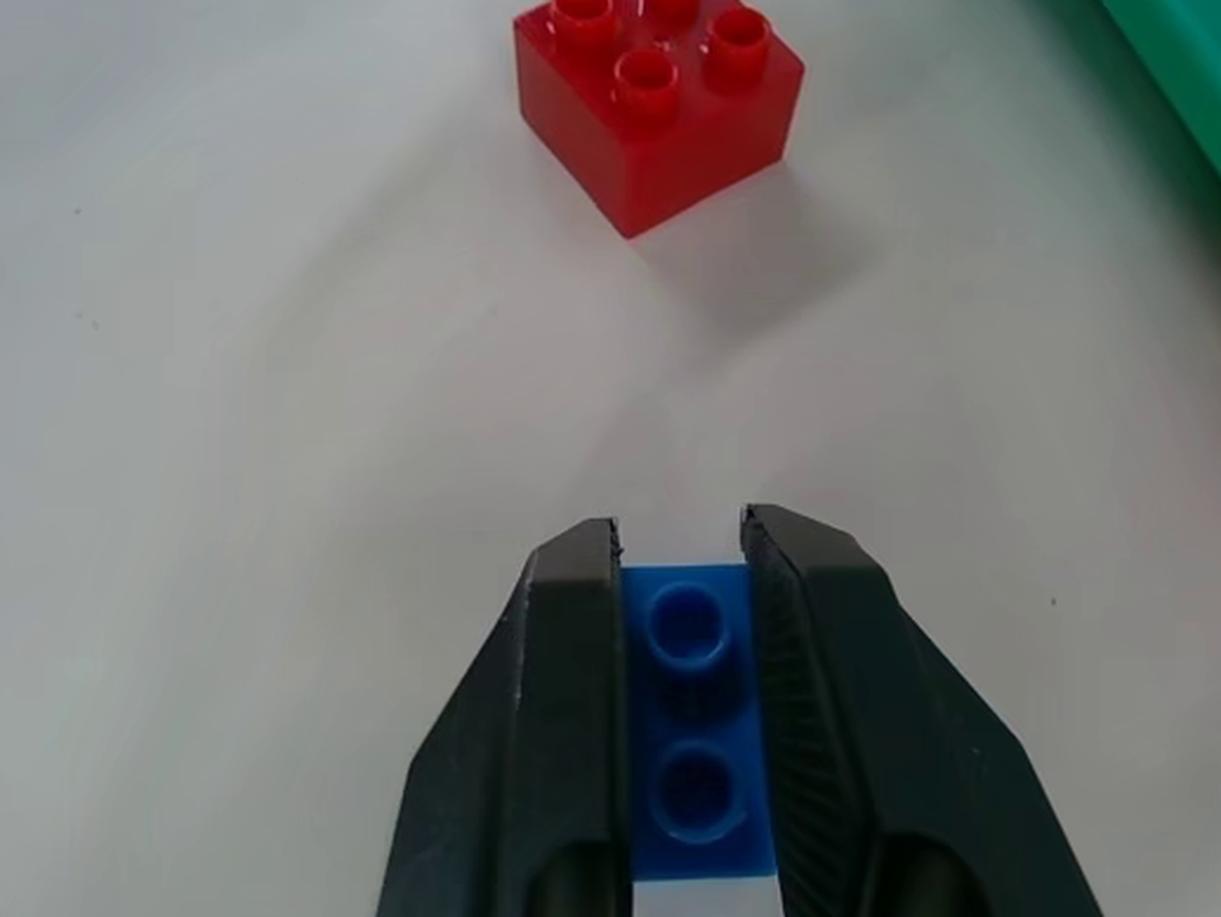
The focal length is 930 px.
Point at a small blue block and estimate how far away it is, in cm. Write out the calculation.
Pixel: (698, 786)
Opposite edges: (693, 569), (703, 875)
Apparent size = sqrt((703 - 693)^2 + (875 - 569)^2) = 306 px
Real size ≈ 2.9 cm
Depth = focal length * real size / apparent size = 930 * 2.9 / 306 = 8.8 cm
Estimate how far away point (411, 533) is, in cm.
11.5
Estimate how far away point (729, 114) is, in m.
0.128
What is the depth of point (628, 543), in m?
0.113
